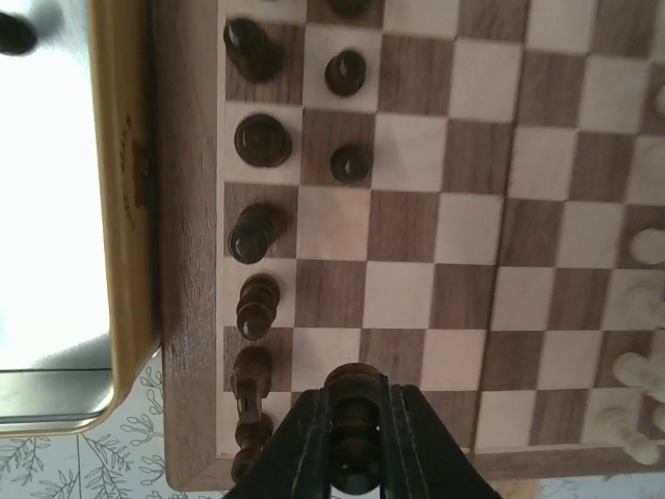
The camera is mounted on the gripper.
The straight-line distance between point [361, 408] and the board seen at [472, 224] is 124 millimetres.
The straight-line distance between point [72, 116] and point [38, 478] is 177 millimetres.
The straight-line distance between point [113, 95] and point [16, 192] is 80 millimetres.
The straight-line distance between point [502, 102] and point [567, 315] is 103 millimetres.
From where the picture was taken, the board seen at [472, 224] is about 192 millimetres away.
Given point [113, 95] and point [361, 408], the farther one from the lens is point [113, 95].
